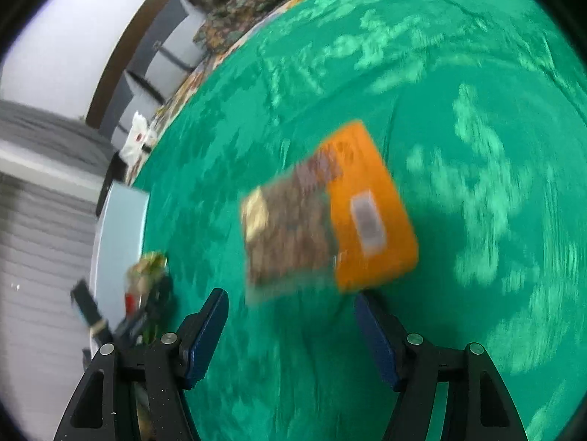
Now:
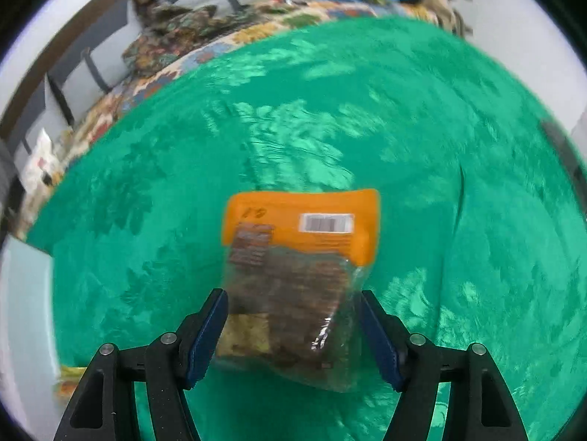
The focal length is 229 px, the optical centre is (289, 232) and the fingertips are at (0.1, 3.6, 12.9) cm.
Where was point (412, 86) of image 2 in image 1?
[404, 8]
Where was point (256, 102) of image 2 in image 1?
[281, 53]
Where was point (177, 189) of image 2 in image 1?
[229, 121]
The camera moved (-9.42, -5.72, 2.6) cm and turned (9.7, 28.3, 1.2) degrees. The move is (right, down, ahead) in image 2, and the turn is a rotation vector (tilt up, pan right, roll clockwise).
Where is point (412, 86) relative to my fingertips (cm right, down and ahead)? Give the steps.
Same point in image 1: (404, 8)
Lens distortion: too large to triangulate
Depth by eye ≈ 17.0 cm
Right of the camera ≈ 12.3 cm
Down from the camera ≈ -14.7 cm
From the fingertips = (right, down, depth) - fingertips = (12.3, -14.7, 17.0) - (0.1, 3.6, 12.9) = (12.2, -18.3, 4.1) cm
Between the fingers? no
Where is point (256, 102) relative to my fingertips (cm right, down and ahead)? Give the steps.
Same point in image 1: (281, 53)
Lens distortion: noticeable, but triangulation still works here
With the camera's turn undone = (281, 53) rotated by (-9.7, -28.3, -1.2) degrees = (160, 90)
Shift in x = 160 - 256 = -96 px
Pixels from centre = 160 - 289 = -129 px
Depth = (focal length * move right - pixels from centre * move ahead) / shift = (229 * (-9.42) - (-129) * 2.6) / (-96) = (-2157.18 - (-335.4)) / (-96) = -1821.78 / (-96) = 19.0 cm
Right of the camera ≈ -3.2 cm
Down from the camera ≈ -12.3 cm
From the fingertips = (right, down, depth) - fingertips = (-3.2, -12.3, 19.0) - (0.1, 3.6, 12.9) = (-3.3, -15.9, 6.1) cm
Between the fingers? no
